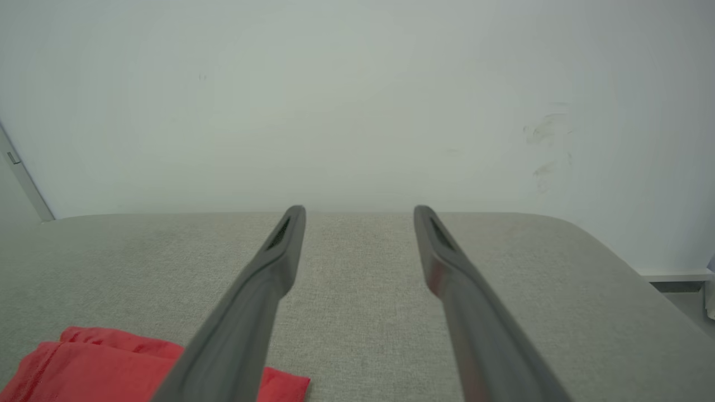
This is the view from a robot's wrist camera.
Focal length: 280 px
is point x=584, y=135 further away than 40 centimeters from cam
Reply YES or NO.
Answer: YES
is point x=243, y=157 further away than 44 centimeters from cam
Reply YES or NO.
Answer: YES
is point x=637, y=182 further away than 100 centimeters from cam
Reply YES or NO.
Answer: NO
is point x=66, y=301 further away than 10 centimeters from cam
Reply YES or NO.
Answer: YES
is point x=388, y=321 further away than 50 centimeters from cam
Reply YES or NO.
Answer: NO
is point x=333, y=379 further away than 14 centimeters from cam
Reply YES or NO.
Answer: YES
